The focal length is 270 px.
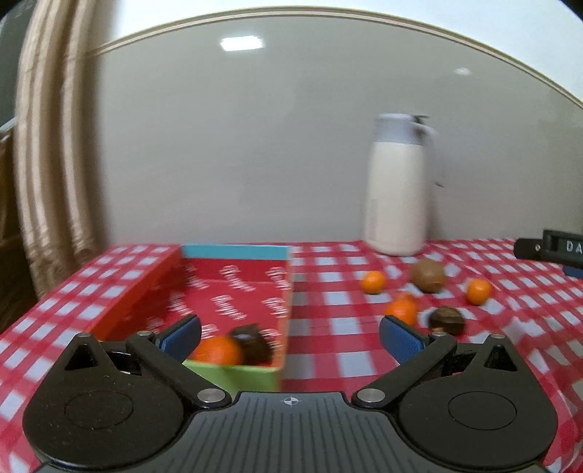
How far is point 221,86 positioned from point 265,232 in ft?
1.109

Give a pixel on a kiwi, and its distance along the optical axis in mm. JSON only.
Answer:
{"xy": [428, 275], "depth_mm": 336}

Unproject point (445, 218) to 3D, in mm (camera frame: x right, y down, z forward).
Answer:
(374, -80, 582)

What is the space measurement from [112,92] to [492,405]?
2.545 feet

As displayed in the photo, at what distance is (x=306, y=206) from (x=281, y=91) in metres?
0.256

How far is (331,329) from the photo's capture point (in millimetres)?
286

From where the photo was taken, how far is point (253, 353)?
0.696ft

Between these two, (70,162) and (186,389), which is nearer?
(186,389)

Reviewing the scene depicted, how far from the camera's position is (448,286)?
35.9 centimetres

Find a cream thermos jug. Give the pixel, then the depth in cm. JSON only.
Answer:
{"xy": [397, 189], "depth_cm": 43.3}

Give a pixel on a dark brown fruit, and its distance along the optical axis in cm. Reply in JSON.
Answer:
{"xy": [255, 346], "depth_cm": 21.4}

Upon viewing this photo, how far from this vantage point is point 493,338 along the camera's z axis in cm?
7.9

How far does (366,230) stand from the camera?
504 mm

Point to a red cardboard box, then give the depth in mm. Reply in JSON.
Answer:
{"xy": [233, 291], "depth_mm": 358}

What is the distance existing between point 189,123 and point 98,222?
354 mm

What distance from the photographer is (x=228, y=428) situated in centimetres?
4.8

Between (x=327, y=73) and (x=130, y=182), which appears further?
(x=130, y=182)

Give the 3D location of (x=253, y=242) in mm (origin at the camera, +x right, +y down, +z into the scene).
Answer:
(-83, -19, 599)

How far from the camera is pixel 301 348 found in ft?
0.844

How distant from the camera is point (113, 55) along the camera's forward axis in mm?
437
